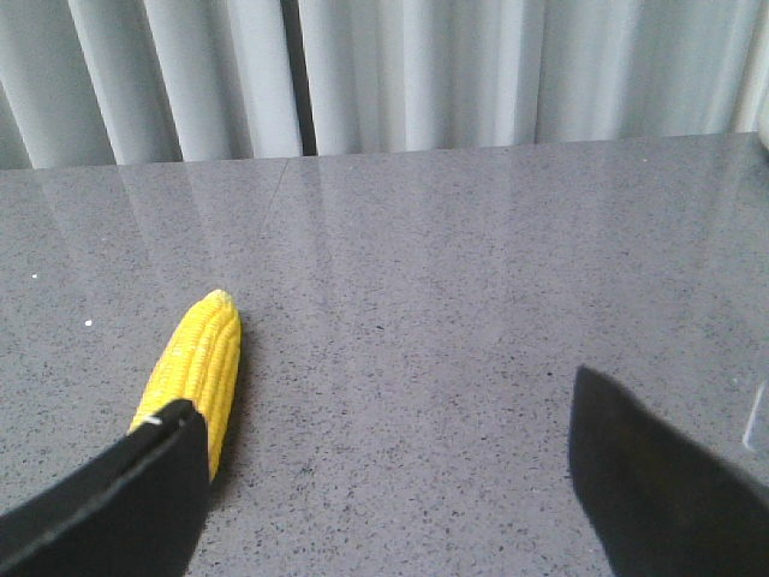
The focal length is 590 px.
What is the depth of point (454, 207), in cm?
60.4
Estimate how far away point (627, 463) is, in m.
0.093
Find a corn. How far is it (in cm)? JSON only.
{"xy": [196, 369], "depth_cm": 34.7}
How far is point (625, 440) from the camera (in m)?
0.093
